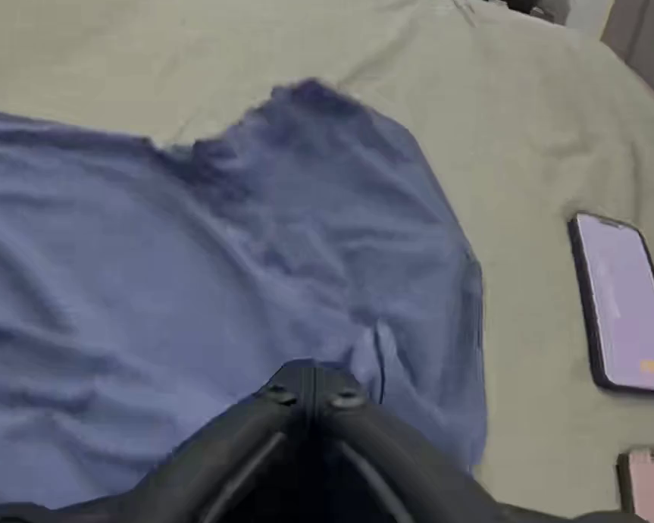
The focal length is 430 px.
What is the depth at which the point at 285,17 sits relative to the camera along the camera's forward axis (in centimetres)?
53.0

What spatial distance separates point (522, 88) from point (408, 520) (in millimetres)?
556

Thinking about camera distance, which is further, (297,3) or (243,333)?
(297,3)

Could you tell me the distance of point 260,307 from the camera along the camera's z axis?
0.219 meters

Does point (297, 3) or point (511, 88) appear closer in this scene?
point (511, 88)

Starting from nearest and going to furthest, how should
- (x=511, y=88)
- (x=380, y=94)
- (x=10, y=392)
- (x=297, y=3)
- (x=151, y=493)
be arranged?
(x=151, y=493) → (x=10, y=392) → (x=380, y=94) → (x=511, y=88) → (x=297, y=3)

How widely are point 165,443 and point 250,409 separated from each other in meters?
0.106

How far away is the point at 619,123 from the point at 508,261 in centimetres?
37.5

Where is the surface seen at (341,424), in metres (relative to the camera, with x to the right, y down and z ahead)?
(0.003, 0.034, 0.086)

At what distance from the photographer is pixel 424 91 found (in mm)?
437

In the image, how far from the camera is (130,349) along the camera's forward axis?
0.634 feet

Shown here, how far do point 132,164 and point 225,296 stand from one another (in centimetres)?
13.5

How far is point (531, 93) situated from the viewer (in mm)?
488

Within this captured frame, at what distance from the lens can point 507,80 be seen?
0.498 m

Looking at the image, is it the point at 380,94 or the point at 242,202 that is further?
the point at 380,94

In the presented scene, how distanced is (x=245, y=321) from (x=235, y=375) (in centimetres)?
3.0

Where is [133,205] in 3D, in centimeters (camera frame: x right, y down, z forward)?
(-12.5, -3.2, 25.9)

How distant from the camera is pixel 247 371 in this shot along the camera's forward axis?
0.197 metres

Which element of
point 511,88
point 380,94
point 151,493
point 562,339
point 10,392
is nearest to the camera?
point 151,493

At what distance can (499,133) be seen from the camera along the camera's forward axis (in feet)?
1.324

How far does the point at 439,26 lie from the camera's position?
0.604m

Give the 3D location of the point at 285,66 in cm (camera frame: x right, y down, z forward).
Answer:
(-4.5, -20.8, 42.8)

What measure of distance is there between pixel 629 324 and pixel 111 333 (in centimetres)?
32.6
